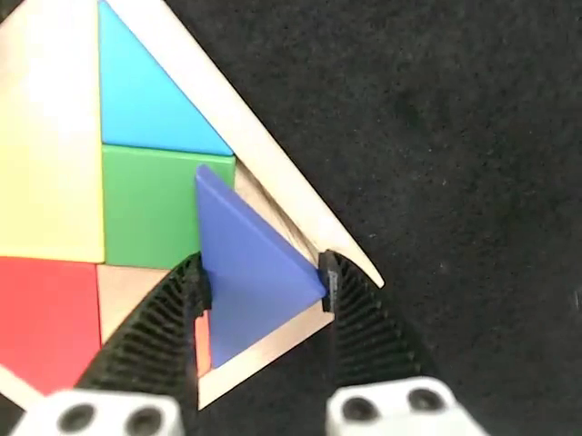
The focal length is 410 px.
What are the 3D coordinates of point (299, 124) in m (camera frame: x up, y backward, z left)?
(0.026, -0.121, -0.004)

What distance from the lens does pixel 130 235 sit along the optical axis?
12.5cm

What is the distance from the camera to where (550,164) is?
0.134m

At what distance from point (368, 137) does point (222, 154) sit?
44 millimetres

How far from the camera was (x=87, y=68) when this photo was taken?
109mm

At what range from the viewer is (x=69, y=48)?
0.350 ft

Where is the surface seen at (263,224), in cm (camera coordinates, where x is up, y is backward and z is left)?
(-0.4, -11.4, 0.6)

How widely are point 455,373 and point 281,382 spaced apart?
0.221 ft

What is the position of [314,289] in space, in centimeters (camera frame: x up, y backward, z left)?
(-2.2, -11.4, -0.8)

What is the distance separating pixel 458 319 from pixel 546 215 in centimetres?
4.7

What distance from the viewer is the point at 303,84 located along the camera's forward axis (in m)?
0.118

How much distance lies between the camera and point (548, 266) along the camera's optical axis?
14.7 centimetres

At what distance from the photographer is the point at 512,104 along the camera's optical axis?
12.5 centimetres

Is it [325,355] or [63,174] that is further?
[325,355]

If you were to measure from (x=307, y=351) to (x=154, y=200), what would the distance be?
0.077m

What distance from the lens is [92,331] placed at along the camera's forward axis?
0.135 meters

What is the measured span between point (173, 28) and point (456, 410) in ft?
0.352

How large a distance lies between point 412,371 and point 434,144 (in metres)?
0.071

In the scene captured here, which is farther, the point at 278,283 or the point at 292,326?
the point at 292,326

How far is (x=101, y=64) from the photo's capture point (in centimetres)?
10.9
